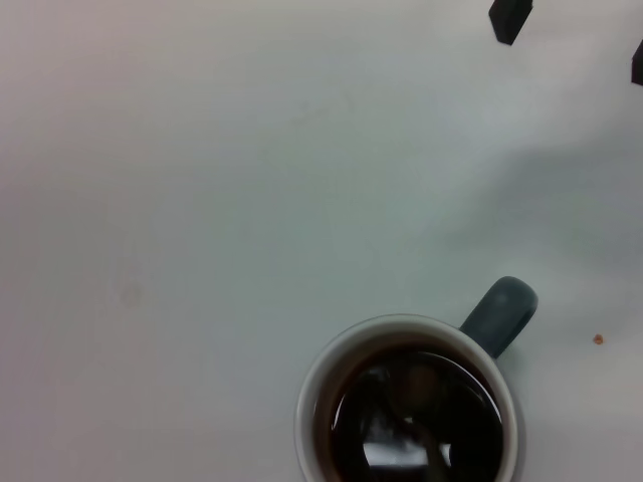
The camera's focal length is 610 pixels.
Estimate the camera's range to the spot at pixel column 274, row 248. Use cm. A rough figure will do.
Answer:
I'd estimate 34 centimetres.
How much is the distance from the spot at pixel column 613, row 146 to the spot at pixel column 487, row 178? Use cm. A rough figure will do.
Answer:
Close to 6 centimetres.
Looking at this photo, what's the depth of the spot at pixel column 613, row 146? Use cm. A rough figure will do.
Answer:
The depth is 32 centimetres.
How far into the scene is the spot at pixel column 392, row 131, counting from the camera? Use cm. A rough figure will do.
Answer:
35 centimetres or so.
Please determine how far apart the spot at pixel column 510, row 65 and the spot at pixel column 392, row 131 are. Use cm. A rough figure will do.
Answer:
Best guess: 7 centimetres.
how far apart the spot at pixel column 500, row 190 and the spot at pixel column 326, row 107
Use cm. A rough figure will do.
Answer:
Roughly 11 centimetres in a straight line.
